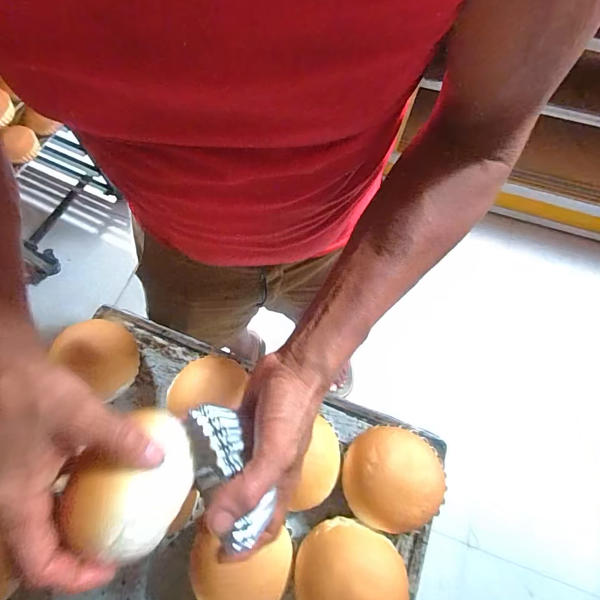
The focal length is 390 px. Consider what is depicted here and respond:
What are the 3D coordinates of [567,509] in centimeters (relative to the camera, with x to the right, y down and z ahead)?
(74.7, 58.6, 119.7)

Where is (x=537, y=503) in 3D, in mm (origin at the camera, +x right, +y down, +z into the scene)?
(689, 592, 1239)

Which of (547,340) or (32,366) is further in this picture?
(547,340)

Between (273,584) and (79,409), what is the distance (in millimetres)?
254

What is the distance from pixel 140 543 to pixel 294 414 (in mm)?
121

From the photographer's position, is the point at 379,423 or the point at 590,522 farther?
the point at 590,522

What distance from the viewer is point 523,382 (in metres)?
1.52

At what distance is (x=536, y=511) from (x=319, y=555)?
3.789 feet

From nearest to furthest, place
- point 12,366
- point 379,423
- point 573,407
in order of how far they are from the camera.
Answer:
1. point 12,366
2. point 379,423
3. point 573,407

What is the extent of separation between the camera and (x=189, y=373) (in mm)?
424

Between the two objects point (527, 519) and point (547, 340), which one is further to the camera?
point (547, 340)

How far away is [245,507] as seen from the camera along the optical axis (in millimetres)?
237

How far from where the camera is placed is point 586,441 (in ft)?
4.22

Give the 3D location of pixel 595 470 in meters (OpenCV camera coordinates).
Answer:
(0.840, 0.486, 1.219)

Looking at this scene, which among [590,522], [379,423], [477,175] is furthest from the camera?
[590,522]

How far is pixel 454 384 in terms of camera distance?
1.68m

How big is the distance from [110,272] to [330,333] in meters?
1.24

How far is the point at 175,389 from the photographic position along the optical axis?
41.6 centimetres

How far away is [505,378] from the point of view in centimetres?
156.9

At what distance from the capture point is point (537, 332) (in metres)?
1.68

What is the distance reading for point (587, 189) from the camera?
1628mm

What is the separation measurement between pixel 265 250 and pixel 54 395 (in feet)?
0.70

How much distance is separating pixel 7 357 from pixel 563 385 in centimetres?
167.0
